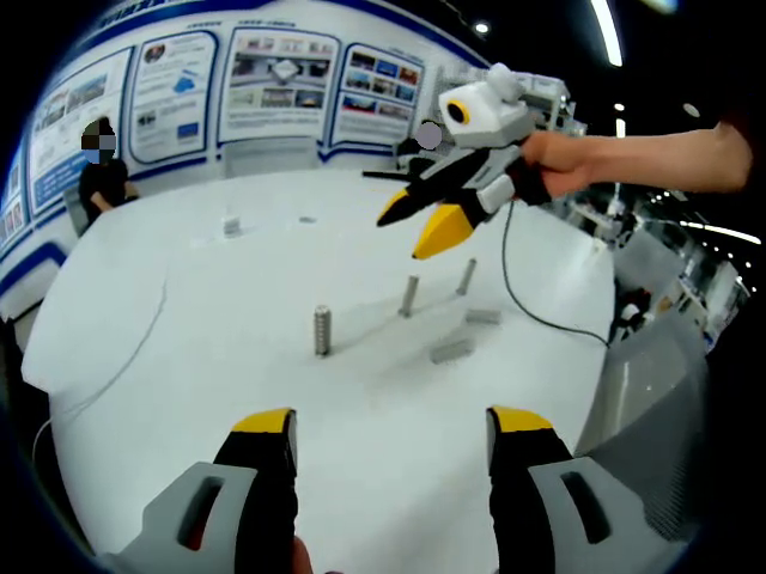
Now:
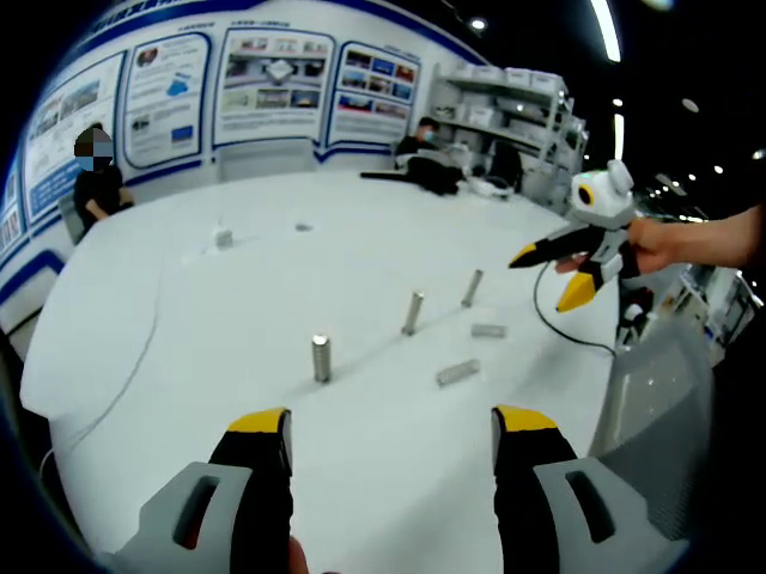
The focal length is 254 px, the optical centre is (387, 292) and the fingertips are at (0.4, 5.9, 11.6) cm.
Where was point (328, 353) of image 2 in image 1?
[329, 326]
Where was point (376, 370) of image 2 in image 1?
[374, 346]
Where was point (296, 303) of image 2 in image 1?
[298, 285]
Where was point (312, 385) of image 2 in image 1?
[312, 358]
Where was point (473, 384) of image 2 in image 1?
[467, 364]
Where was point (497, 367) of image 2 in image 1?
[490, 350]
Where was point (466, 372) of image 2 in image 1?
[460, 352]
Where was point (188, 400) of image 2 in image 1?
[191, 376]
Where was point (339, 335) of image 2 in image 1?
[339, 313]
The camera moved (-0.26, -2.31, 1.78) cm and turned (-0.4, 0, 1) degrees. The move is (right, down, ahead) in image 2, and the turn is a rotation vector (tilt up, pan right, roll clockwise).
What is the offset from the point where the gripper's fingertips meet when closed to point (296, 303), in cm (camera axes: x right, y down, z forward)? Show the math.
Match in image 1: (298, 285)
Lens distortion: small
With the camera's turn undone = (298, 285) rotated by (0.4, 0, -1) degrees = (298, 285)
Shift in y = 285 - 303 = -18 px
Pixels from centre = 285 - 292 = -7 px
Depth = (focal length × move down - pixels from centre × move ahead) / shift = (254 × (-2.31) - (-7) × 1.78) / (-18) = (-586.74 - (-12.46)) / (-18) = -574.28 / (-18) = 31.9 cm
Right of the camera ≈ -12.0 cm
Down from the camera ≈ 1.4 cm
From the fingertips = (right, down, depth) - fingertips = (-12.0, 1.4, 31.9) - (0.4, 5.9, 11.6) = (-12.4, -4.5, 20.3) cm
Between the fingers? no
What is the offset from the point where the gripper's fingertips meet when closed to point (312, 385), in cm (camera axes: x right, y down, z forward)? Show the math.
Match in image 1: (312, 358)
Lens distortion: too large to triangulate
Depth ≈ 22.2 cm
Right of the camera ≈ -7.1 cm
Down from the camera ≈ 8.8 cm
From the fingertips = (right, down, depth) - fingertips = (-7.1, 8.8, 22.2) - (0.4, 5.9, 11.6) = (-7.5, 2.9, 10.6) cm
Between the fingers? no
